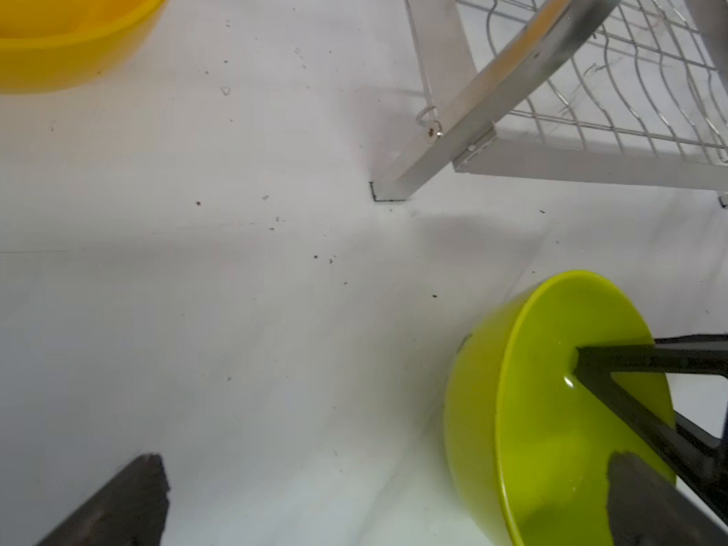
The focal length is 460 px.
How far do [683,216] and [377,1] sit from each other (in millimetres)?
305

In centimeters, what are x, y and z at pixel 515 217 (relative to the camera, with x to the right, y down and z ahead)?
(9.5, -3.3, 27.8)

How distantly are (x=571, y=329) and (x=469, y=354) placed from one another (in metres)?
0.067

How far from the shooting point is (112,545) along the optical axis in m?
0.085

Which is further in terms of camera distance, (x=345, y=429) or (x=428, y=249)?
(x=428, y=249)

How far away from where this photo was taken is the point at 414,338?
22.3 cm

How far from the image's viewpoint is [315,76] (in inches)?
9.40

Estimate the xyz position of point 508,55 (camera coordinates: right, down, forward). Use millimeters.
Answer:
(49, -70, 148)

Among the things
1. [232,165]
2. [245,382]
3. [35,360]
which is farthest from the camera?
[232,165]

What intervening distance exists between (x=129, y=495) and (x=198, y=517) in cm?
8.8

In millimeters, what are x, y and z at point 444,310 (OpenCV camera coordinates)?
(42, 17, 235)

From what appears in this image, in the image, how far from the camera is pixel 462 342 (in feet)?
0.771

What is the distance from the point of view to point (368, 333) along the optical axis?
8.38 inches

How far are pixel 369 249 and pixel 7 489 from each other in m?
0.150

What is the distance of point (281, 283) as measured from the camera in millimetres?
201

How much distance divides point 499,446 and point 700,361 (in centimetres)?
9.9

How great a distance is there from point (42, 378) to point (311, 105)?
0.506 ft

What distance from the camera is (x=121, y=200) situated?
180mm

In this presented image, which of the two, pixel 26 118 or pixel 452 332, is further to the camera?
pixel 452 332

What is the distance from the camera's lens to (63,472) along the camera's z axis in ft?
0.506

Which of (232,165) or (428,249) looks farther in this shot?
(428,249)

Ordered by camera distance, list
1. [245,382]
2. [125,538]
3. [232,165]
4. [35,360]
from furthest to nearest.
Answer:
[232,165]
[245,382]
[35,360]
[125,538]

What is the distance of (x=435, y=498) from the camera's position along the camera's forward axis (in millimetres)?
207
